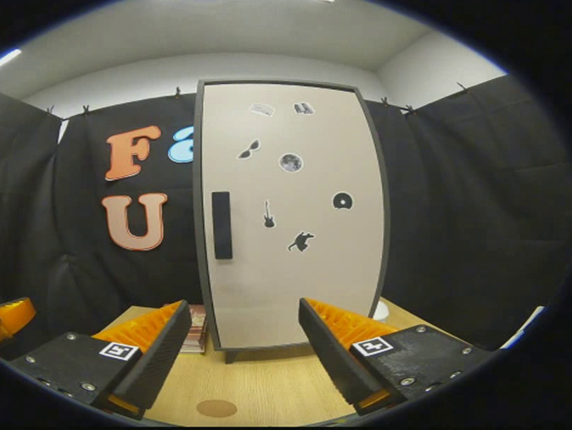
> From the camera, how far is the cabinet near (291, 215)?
17.0 inches
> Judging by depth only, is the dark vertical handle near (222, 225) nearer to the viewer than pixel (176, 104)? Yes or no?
yes
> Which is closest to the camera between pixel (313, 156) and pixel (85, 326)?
pixel (313, 156)
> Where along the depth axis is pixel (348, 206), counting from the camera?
17.7 inches
